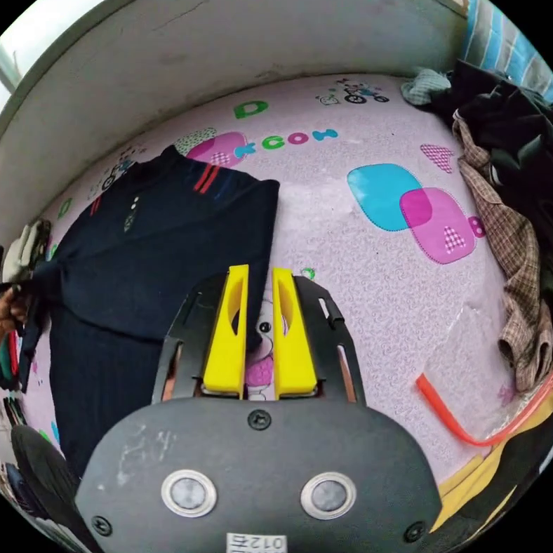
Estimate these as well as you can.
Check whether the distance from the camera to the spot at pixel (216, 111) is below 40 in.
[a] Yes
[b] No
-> a
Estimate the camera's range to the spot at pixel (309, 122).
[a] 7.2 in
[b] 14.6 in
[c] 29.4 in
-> b
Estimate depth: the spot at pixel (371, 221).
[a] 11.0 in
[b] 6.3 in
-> a
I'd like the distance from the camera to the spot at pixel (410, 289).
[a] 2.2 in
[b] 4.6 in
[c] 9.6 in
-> c
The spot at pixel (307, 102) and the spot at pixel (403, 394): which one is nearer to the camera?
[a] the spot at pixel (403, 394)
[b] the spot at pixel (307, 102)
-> a
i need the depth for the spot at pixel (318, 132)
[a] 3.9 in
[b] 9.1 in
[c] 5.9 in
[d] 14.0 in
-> d
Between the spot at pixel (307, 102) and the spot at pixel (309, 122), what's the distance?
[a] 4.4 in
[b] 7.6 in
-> a
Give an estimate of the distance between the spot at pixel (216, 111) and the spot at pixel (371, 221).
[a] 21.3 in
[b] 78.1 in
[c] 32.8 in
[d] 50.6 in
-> a
